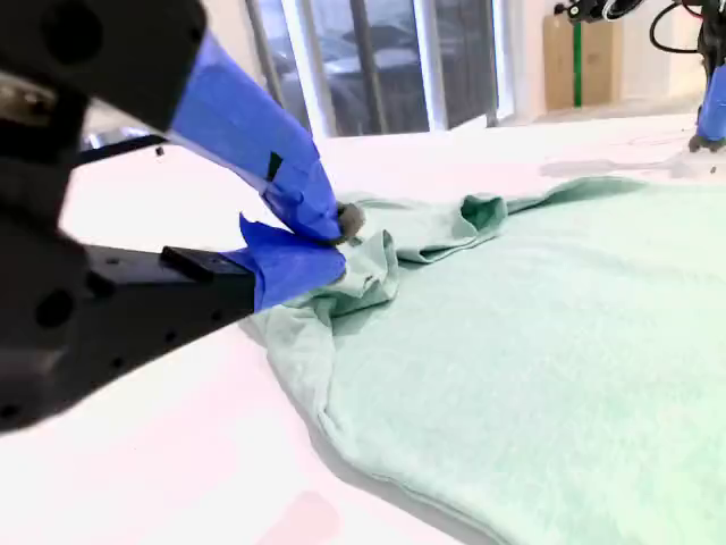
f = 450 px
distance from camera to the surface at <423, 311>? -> The distance from the camera to the surface at <423, 311> is 0.131 m.
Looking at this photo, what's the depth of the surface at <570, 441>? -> The distance between the lens and the surface at <570, 441> is 0.080 m.
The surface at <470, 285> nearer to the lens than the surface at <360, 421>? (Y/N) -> N.
